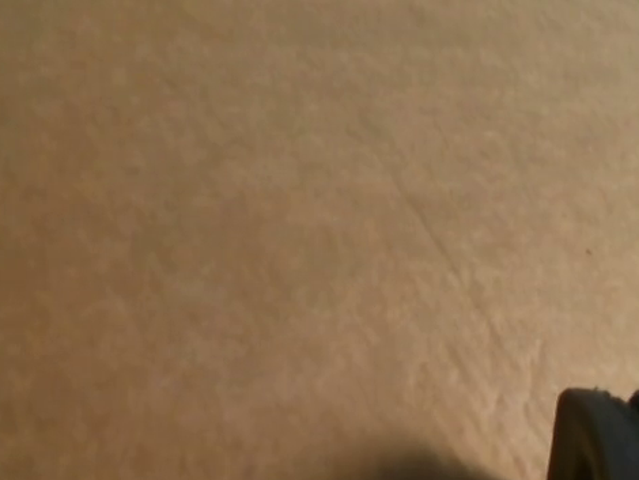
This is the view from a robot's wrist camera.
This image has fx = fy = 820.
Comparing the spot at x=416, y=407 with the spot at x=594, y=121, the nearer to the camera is the spot at x=416, y=407.
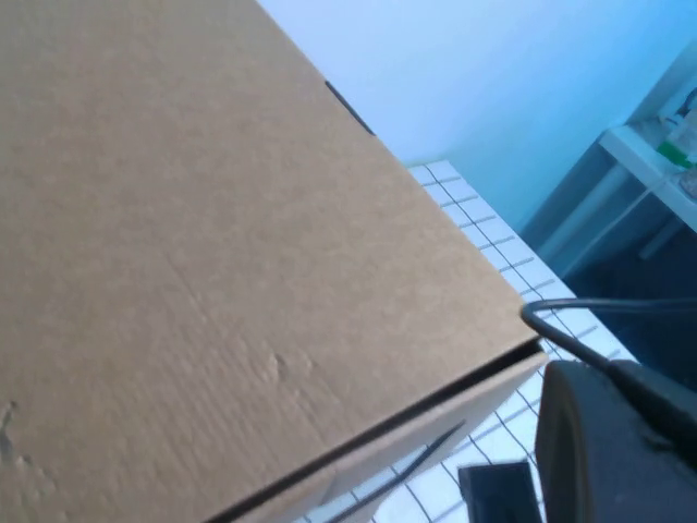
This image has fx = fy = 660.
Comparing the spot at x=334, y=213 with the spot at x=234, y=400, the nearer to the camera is the spot at x=234, y=400.
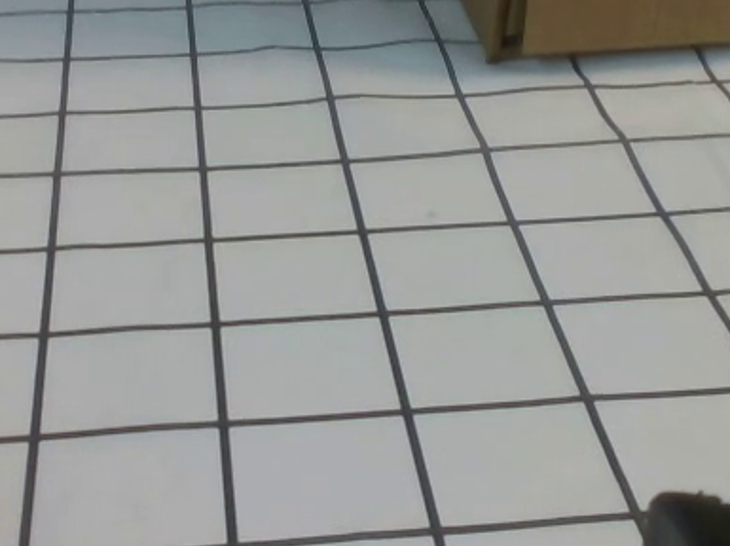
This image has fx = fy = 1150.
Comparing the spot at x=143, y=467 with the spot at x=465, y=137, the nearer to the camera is the spot at x=143, y=467.
